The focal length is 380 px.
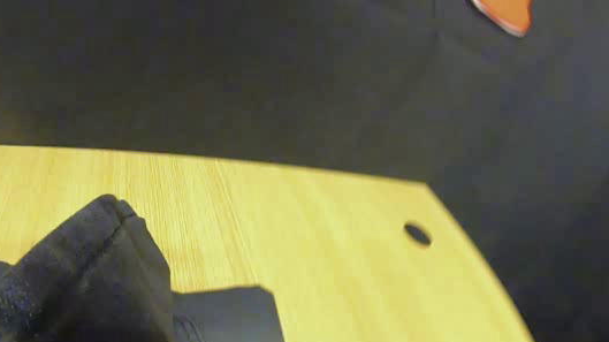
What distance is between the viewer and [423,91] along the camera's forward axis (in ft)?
1.60

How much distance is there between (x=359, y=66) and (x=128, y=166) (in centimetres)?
33.7

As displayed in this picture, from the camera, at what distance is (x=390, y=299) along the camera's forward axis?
42.1 cm

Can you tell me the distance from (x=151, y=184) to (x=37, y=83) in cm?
21.0

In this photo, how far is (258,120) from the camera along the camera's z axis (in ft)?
1.55

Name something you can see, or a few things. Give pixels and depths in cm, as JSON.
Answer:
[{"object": "bench", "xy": [352, 281], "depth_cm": 43.0}]

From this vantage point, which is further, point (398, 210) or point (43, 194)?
point (398, 210)

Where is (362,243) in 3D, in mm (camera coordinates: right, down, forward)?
(83, 108, 499)

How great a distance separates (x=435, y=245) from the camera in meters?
0.55

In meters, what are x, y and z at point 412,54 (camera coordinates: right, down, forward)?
(0.147, -0.164, 0.436)

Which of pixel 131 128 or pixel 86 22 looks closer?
pixel 86 22

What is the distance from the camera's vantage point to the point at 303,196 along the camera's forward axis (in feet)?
1.79

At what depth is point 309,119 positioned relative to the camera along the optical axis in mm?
490

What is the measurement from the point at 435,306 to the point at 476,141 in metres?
0.33

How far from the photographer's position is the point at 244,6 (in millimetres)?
343

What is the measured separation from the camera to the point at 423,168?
0.63 meters

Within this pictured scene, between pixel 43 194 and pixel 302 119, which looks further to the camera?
pixel 302 119

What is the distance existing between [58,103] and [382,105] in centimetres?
41.7
